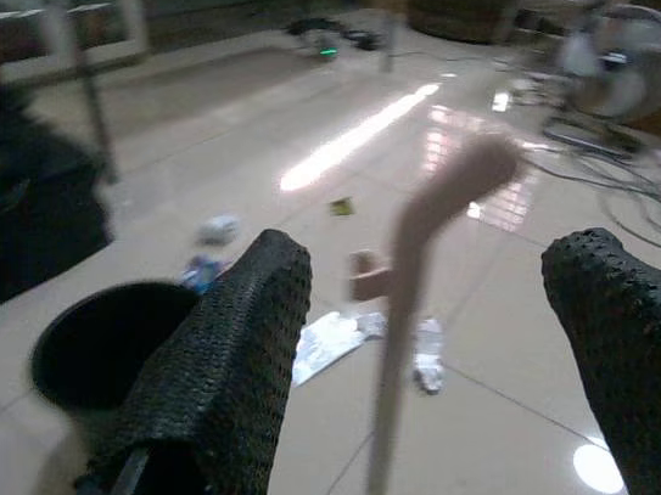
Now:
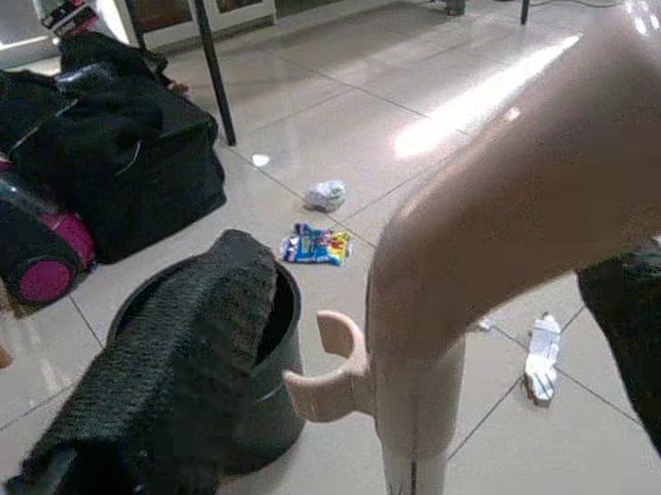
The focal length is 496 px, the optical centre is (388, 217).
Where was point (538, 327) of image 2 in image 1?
[422, 330]
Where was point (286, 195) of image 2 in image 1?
[177, 231]
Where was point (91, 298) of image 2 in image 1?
out of view
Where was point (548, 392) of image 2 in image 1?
[437, 383]
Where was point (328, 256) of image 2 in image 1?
hidden
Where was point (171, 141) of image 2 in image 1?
[57, 180]
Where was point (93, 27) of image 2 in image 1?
out of view
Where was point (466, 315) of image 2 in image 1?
moved
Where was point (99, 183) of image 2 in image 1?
out of view
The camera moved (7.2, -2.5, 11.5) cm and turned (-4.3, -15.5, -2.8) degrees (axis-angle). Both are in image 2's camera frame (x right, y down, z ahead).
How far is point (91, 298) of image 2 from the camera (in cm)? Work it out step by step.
Match in image 1: out of view, so can't triangulate
Estimated depth: about 98.1 cm
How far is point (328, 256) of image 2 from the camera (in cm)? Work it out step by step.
Match in image 1: hidden, so can't triangulate
Estimated depth: about 104.1 cm
